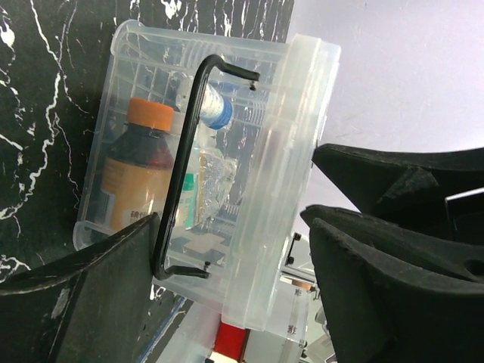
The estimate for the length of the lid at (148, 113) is three centimetres.
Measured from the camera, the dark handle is thirteen centimetres away.
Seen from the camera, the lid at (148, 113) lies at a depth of eighteen centimetres.
